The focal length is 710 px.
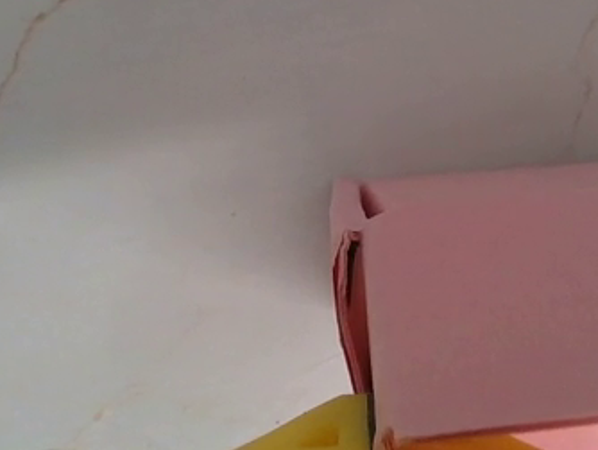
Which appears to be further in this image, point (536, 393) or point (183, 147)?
point (183, 147)

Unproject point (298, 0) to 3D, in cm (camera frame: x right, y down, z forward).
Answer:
(0.0, -6.3, 19.5)

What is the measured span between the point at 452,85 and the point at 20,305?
13.1 centimetres

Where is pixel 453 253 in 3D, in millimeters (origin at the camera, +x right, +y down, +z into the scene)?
(21, 4, 93)

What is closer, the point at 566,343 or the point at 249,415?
the point at 566,343

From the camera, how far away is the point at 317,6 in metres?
0.196

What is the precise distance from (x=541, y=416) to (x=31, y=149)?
0.155m

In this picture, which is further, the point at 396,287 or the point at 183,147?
the point at 183,147

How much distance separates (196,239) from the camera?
0.634 feet

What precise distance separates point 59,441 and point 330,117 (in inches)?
4.33

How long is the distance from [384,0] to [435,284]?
0.132m

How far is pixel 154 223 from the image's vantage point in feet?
0.629

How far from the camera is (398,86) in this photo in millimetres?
199

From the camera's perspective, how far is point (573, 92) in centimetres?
20.5

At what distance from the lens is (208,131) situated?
0.633 feet

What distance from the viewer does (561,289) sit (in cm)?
8.5

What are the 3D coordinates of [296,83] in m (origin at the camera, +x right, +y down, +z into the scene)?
(-0.001, -0.039, 0.195)

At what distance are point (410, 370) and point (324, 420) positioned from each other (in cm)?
1.5

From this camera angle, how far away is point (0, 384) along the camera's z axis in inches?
7.41

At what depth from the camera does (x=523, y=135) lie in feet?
0.670

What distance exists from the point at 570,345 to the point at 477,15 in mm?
147
